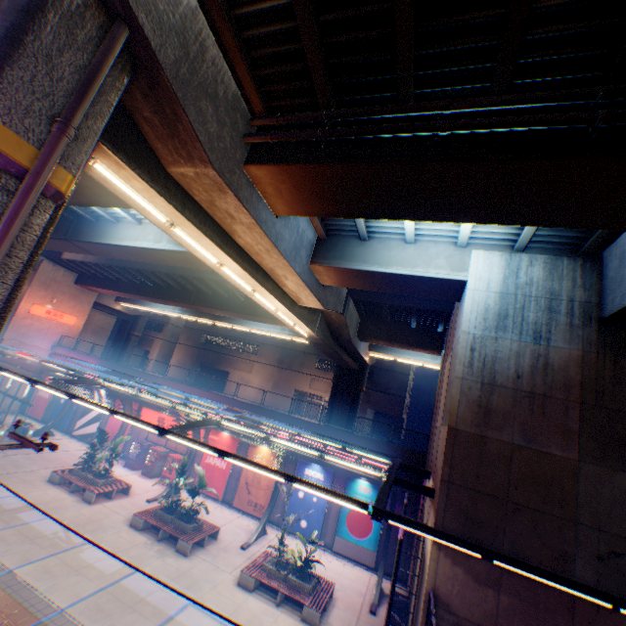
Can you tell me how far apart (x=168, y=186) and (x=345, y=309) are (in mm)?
13167

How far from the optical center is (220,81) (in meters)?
6.77

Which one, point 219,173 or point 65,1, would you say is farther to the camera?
point 219,173

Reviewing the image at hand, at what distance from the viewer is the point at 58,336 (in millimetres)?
33438

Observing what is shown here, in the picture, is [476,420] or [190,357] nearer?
[476,420]

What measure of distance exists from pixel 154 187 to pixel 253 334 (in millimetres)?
45028

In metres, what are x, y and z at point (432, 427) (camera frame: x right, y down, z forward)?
(6.62, 6.35, 17.28)

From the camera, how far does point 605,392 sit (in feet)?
28.2

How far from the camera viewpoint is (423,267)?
1133 cm

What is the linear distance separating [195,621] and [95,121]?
15856 mm

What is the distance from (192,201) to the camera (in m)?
8.41

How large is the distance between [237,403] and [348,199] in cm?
2065

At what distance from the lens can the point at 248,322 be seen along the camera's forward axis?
1273 inches

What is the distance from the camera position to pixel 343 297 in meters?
18.2

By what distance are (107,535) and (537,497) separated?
18428 millimetres

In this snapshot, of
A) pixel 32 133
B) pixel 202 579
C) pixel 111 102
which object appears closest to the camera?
pixel 32 133

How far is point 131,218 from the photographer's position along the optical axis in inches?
636

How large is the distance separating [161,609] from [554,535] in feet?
44.2

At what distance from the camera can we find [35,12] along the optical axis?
424 cm

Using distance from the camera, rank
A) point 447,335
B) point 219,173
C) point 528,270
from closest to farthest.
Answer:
point 219,173
point 528,270
point 447,335

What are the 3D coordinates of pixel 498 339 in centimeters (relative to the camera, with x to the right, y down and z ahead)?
(580, 84, 980)

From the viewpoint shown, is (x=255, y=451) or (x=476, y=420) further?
(x=255, y=451)

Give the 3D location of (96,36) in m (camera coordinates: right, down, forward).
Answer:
(-3.40, -4.33, 4.91)
